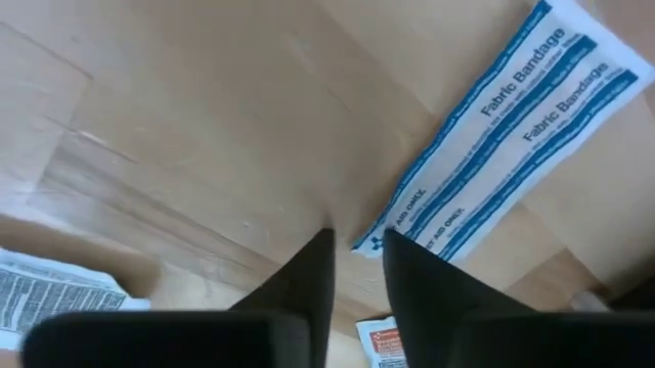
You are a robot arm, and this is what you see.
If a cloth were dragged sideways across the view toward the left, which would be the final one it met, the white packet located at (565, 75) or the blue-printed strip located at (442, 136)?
The blue-printed strip

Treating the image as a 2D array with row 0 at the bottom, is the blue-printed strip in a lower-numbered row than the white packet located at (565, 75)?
Yes

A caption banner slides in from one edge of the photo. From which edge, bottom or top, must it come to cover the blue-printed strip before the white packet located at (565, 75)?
Bottom

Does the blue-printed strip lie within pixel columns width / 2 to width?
Yes

